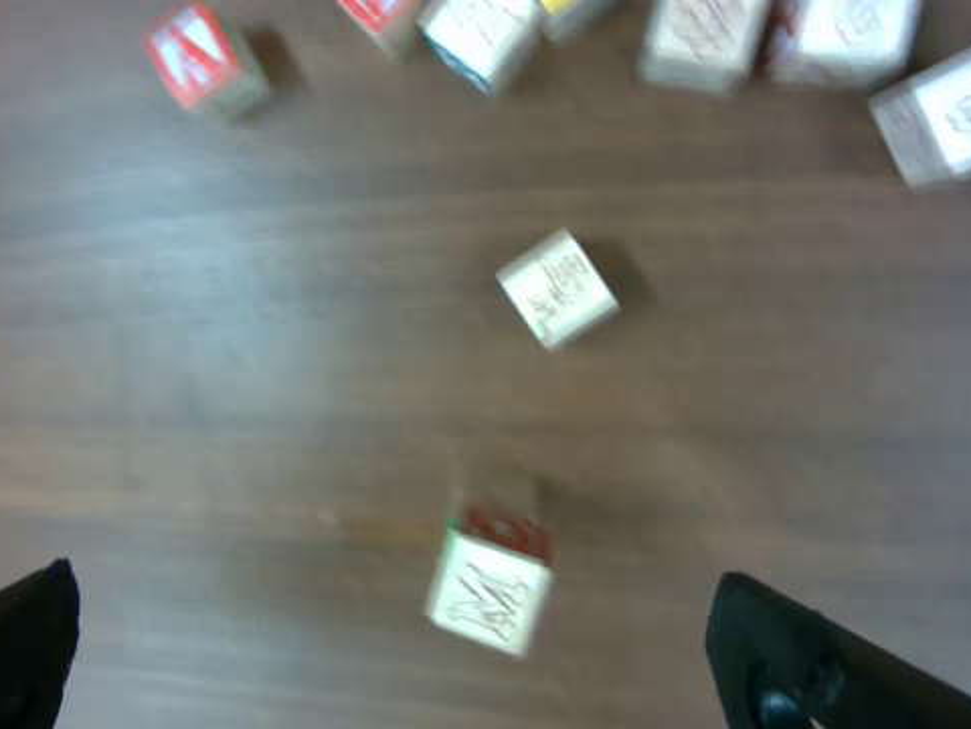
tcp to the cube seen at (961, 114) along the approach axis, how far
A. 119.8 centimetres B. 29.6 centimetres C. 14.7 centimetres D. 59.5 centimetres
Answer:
C
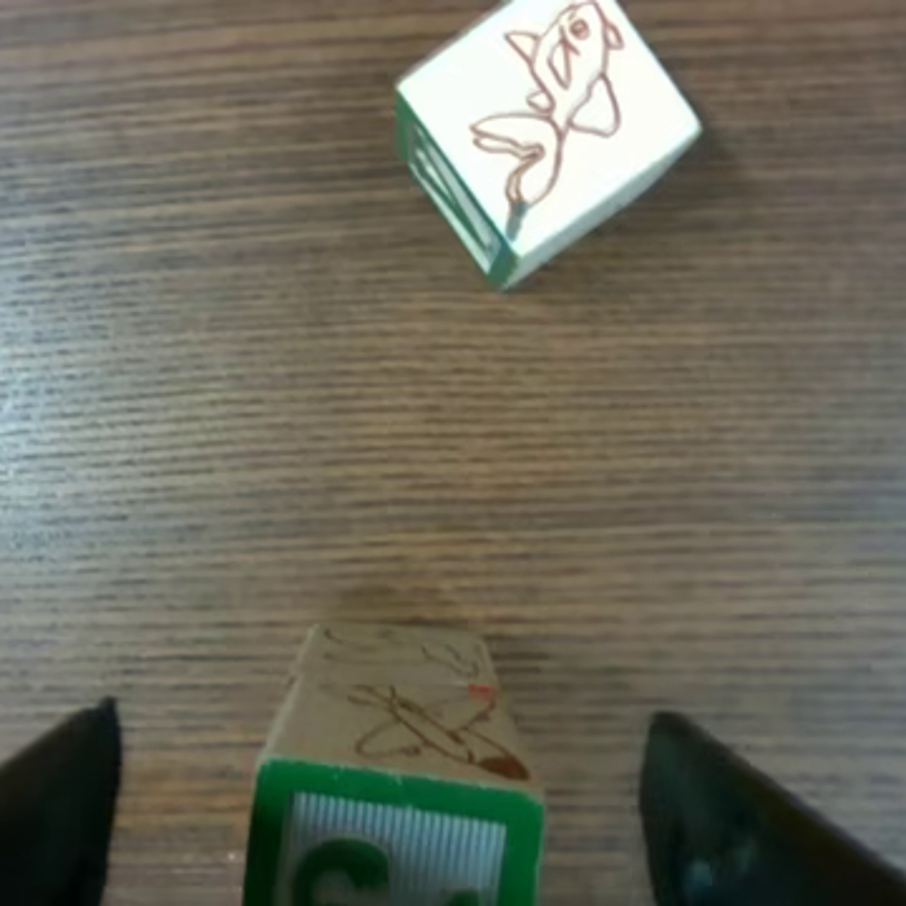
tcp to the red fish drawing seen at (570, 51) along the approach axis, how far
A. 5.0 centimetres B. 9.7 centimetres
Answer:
A
